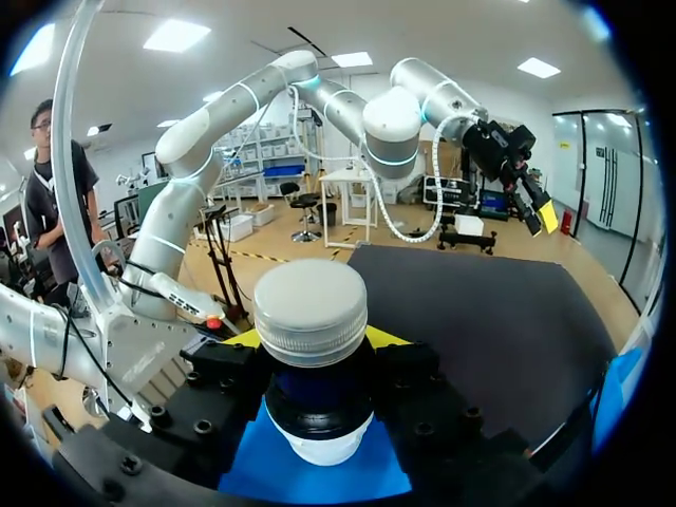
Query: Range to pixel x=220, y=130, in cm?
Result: 40.3 centimeters
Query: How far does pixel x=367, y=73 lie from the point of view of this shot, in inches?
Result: 124.6 inches
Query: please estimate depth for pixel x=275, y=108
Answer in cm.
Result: 383.3 centimeters
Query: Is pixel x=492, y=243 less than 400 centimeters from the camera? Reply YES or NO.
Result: YES
